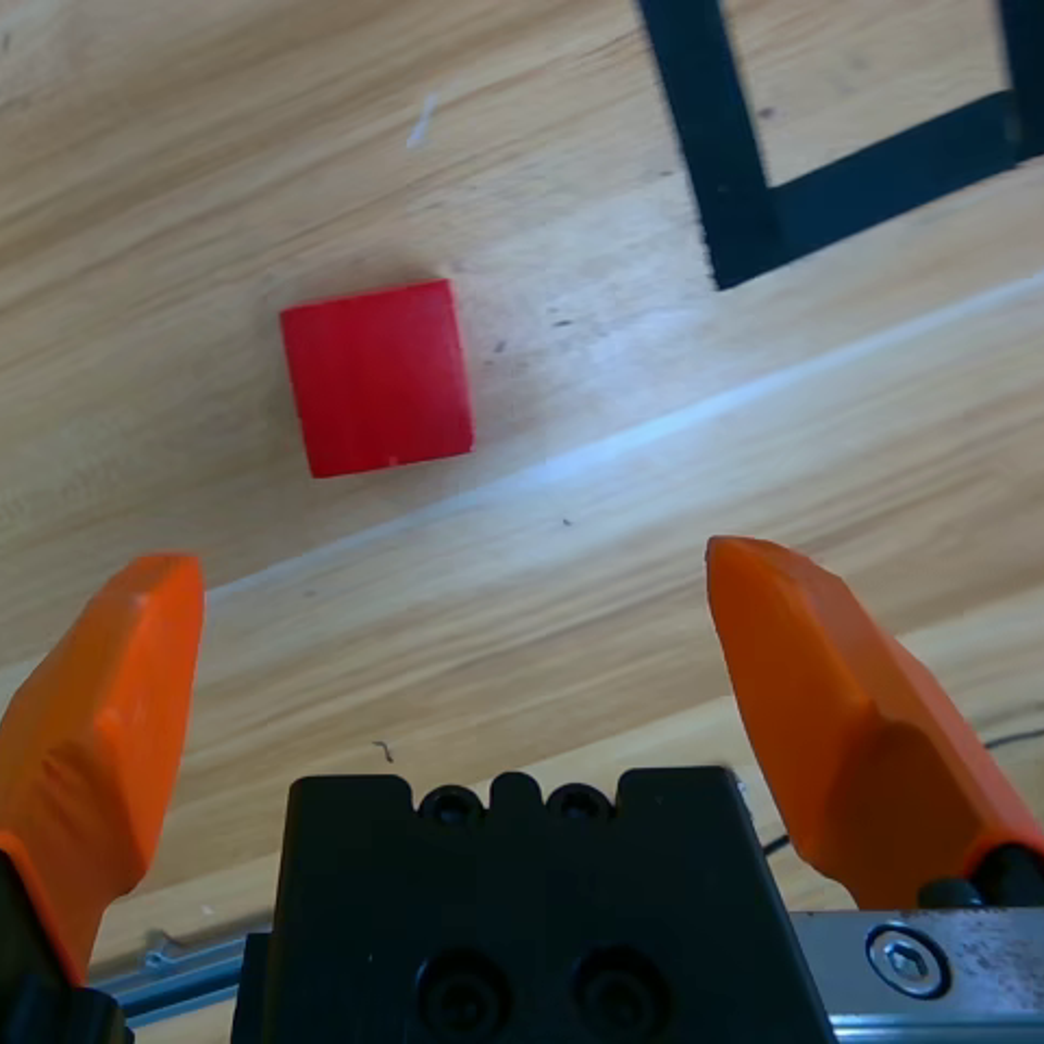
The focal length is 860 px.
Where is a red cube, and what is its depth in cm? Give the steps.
Position in the image: (375, 359)
Endpoints: (364, 293), (395, 465)
Size in pixels = sqrt((395 - 364)**2 + (465 - 293)**2) = 175 px
Actual size ~ 3.9 cm
Depth = focal length * actual size / size in pixels = 860 * 3.9 / 175 = 19.2 cm
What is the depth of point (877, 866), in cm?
10.0
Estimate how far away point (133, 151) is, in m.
0.219
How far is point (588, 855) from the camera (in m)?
0.075
